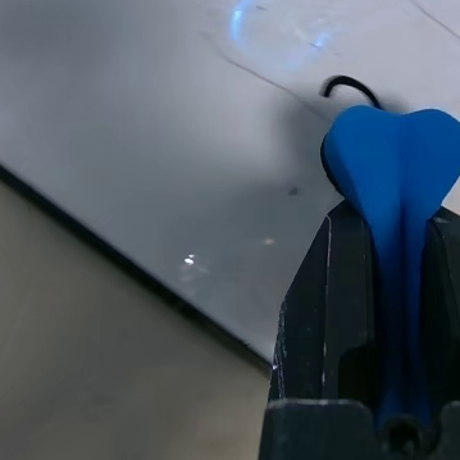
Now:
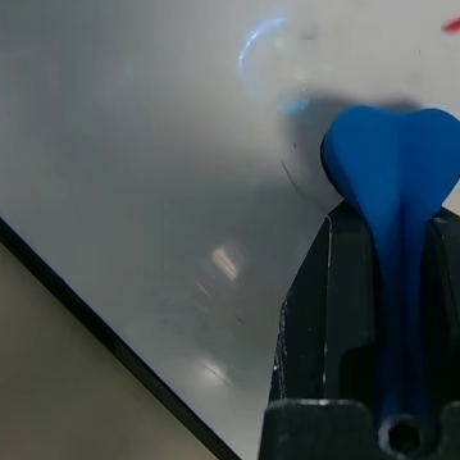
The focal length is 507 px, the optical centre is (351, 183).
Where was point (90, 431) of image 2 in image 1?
[84, 311]
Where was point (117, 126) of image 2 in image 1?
[61, 39]
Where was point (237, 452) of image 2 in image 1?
[225, 322]
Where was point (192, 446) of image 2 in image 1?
[182, 319]
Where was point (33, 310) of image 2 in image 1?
[19, 216]
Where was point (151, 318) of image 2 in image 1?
[128, 212]
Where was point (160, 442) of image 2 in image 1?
[151, 318]
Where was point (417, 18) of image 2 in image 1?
out of view
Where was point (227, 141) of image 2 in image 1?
[159, 31]
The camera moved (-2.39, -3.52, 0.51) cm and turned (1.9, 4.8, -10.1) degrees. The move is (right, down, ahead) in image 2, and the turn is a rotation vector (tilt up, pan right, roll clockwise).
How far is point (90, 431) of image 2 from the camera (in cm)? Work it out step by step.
Match in image 1: (84, 311)
Lens distortion: small
With the camera's turn undone = (84, 311) rotated by (-1.9, -4.8, 10.1) degrees = (4, 280)
Parallax in y = 280 - 431 = -151 px
Pixels from centre = 280 - 183 = 97 px
Depth = (focal length * move down - pixels from centre * move ahead) / parallax = (507 * (-3.52) - 97 * 0.51) / (-151) = (-1784.64 - 49.47) / (-151) = -1834.11 / (-151) = 12.1 cm
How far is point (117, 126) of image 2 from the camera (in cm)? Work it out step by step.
Match in image 1: (61, 39)
Lens distortion: small
With the camera's turn undone = (61, 39) rotated by (-1.9, -4.8, 10.1) degrees = (36, -4)
Parallax in y = -4 - 126 = -130 px
Pixels from centre = -4 - 183 = -187 px
Depth = (focal length * move down - pixels from centre * move ahead) / parallax = (507 * (-3.52) - (-187) * 0.51) / (-130) = (-1784.64 - (-95.37)) / (-130) = -1689.27 / (-130) = 13.0 cm
